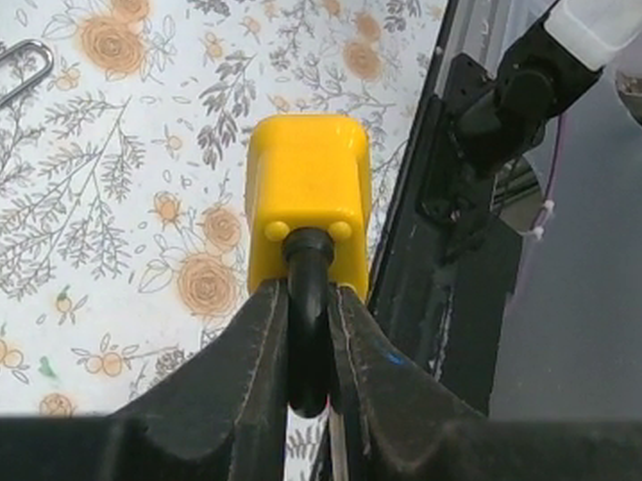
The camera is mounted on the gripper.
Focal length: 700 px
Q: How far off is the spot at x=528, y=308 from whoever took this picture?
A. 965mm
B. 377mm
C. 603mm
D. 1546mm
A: C.
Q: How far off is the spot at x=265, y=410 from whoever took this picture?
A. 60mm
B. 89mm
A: B.
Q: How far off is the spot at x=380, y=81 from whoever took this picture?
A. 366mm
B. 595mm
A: B.
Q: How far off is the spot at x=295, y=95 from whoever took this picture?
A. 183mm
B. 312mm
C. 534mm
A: C.
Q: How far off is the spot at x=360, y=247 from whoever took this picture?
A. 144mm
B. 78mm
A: A.
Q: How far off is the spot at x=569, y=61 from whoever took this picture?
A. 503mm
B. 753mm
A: A.
